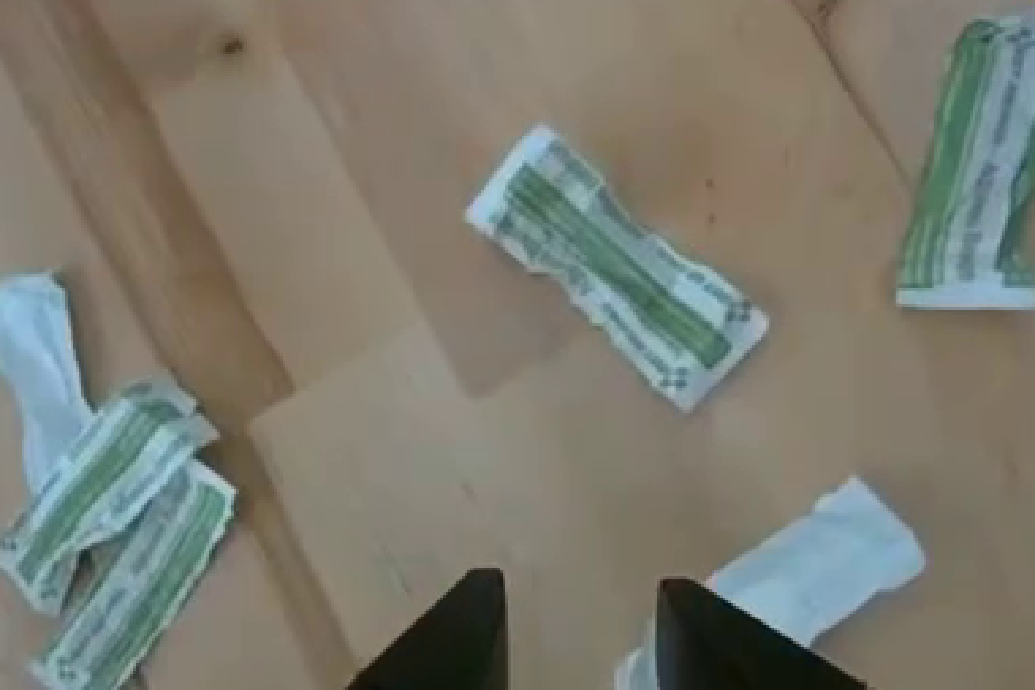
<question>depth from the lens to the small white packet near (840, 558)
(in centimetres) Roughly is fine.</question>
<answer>approx. 15 cm</answer>
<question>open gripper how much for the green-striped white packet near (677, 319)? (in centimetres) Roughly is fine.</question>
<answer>approx. 2 cm</answer>
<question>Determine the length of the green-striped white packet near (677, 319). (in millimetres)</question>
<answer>approx. 57 mm</answer>
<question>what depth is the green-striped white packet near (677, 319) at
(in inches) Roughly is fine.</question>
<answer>approx. 6 in</answer>
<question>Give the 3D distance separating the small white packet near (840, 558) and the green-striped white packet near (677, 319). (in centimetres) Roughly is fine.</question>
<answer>approx. 5 cm</answer>
